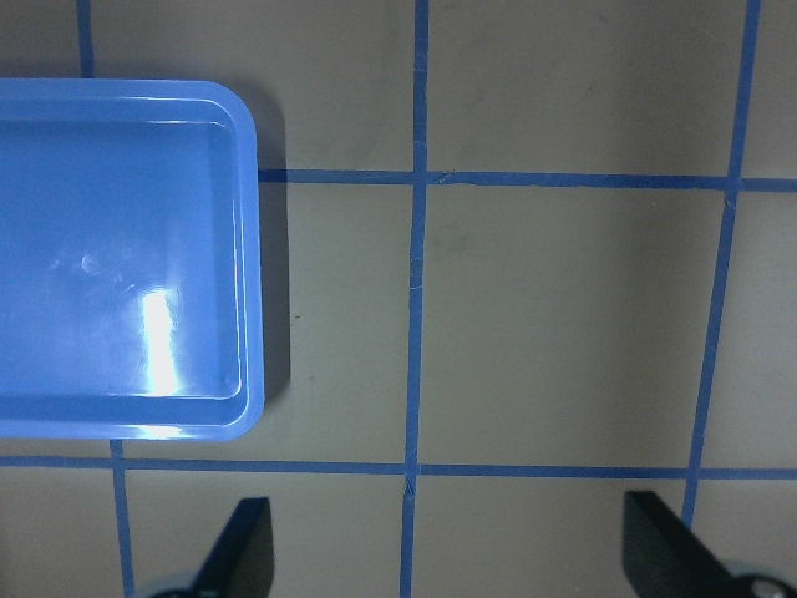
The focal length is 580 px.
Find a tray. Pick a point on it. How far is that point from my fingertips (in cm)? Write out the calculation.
Where the fingertips would meet: pixel (445, 511), depth: about 16.0 cm
Tray: pixel (111, 249), depth: about 44.5 cm
Forward = object depth - fingertip depth = 44.5 - 16.0 = 28.5 cm
Right of the fingertips: about -23.9 cm
Down from the fingertips: about -9.5 cm
Distance = sqrt(forward^2 + right^2 + down^2) = sqrt(28.5^2 + (-23.9)^2 + (-9.5)^2) = 38.4 cm
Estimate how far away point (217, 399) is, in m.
0.469
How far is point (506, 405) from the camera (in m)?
0.474
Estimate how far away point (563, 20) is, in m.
0.414
